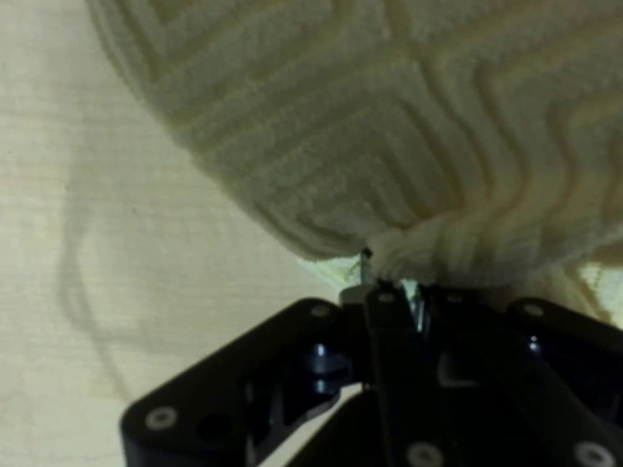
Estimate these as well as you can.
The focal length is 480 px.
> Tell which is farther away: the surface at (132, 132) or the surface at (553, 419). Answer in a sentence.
The surface at (132, 132) is farther.
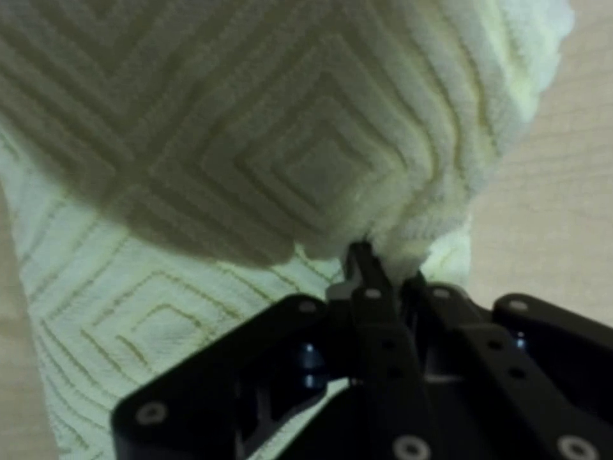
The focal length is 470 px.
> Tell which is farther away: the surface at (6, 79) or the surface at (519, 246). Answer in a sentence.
The surface at (519, 246) is farther.
